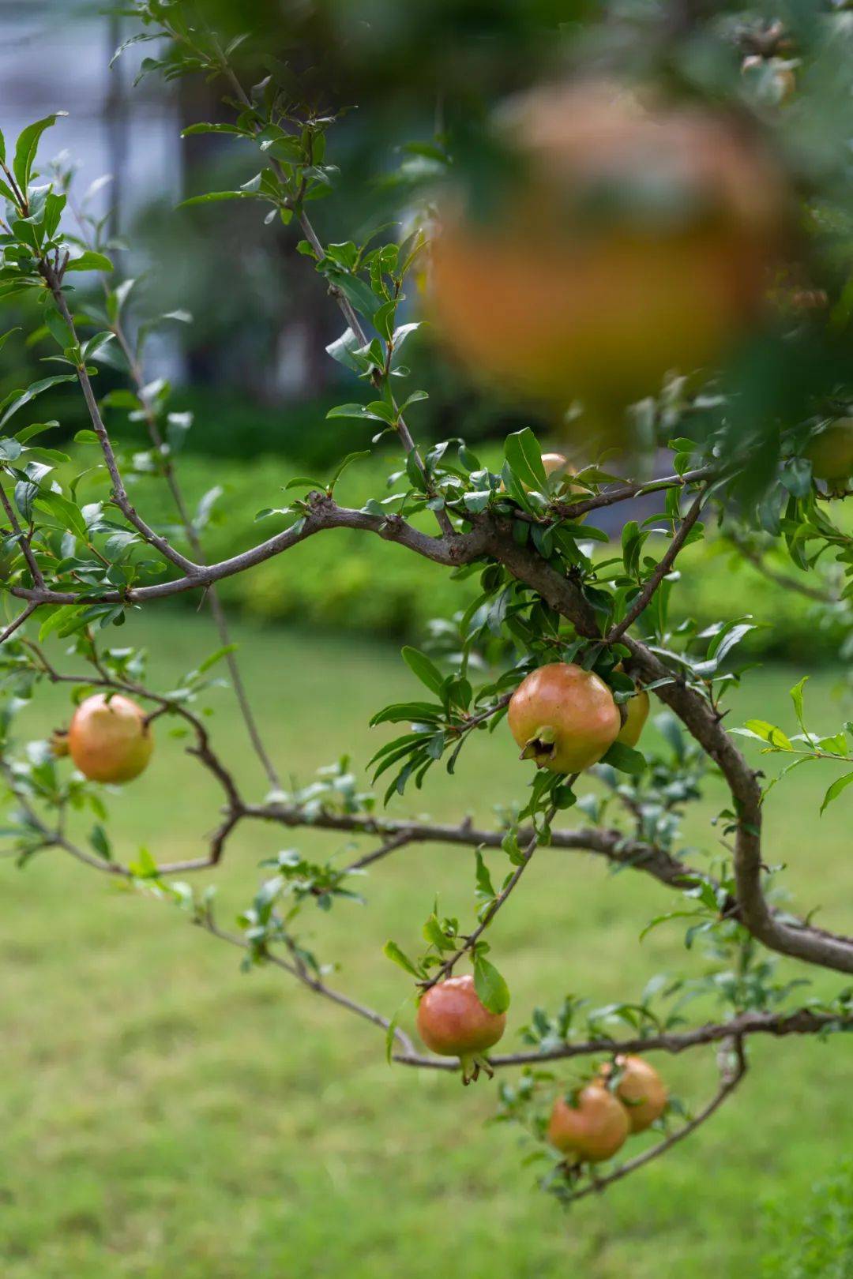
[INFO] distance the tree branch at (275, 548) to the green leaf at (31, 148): 12.9 inches
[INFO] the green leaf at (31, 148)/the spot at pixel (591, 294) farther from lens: the green leaf at (31, 148)
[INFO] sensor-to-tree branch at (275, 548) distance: 43.4 inches
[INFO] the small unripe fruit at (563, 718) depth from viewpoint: 44.5 inches
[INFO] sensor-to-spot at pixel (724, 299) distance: 26.9 inches
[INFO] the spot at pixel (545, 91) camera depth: 26.6 inches
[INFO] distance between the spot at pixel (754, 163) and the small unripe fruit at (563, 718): 19.7 inches
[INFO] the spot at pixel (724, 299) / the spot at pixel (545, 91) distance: 3.7 inches
